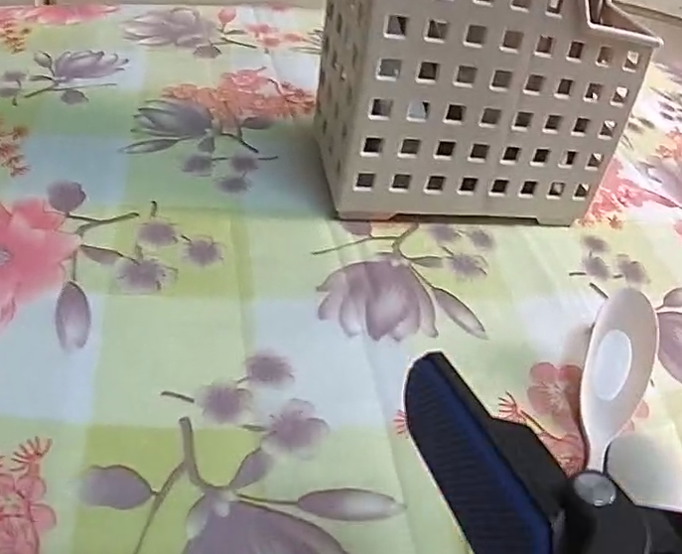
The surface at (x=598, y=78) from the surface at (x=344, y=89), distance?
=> 117 millimeters
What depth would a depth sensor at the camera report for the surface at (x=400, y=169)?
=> 266 millimeters
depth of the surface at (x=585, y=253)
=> 300 millimeters
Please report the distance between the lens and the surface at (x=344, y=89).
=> 255 millimeters
